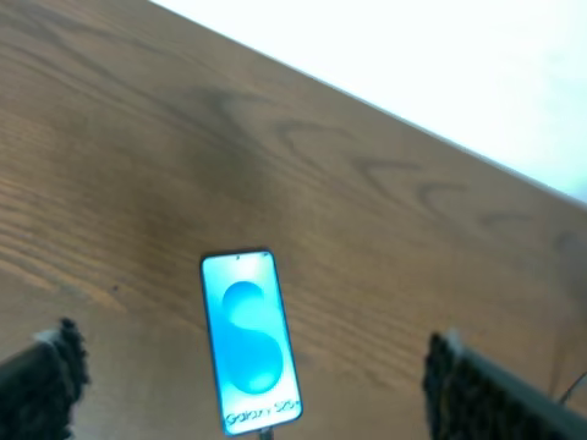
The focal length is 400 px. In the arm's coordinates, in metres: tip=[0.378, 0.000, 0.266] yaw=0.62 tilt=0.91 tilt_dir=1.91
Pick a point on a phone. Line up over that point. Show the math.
Phone: pixel (256, 373)
Spot straight below the gripper: (142, 380)
Error right in the image ≈ 0.097 m
Error up in the image ≈ 0.009 m
Image right, in the arm's axes = (cos(yaw), sin(yaw)) = (cos(0.62), sin(0.62)) = (0.814, 0.581)
Image up, in the arm's axes = (-sin(yaw), cos(yaw)) = (-0.581, 0.814)
Move = error right × image right + error up × image up = 0.097 × (0.814, 0.581) + 0.009 × (-0.581, 0.814) = (0.074, 0.064) m
Target = tip + move = (0.378, 0.000) + (0.074, 0.064) = (0.452, 0.064) m
Distance to move = √(0.074² + 0.064²) = 0.098 m
Lined up before the move (within 0.02 m)? 0.098 ≥ 0.02, so no
